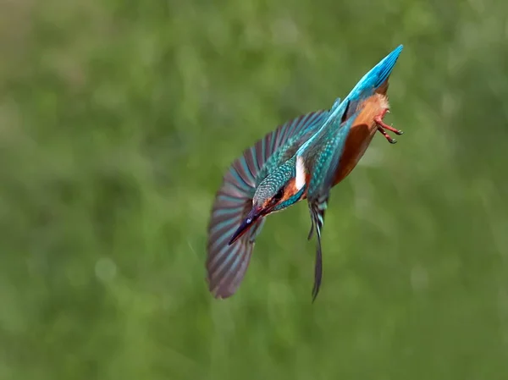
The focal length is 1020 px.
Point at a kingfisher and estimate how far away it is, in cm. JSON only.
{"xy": [295, 174], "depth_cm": 59.3}
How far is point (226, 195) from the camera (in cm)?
67.3
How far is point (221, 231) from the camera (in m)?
0.643
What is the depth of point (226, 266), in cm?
61.3
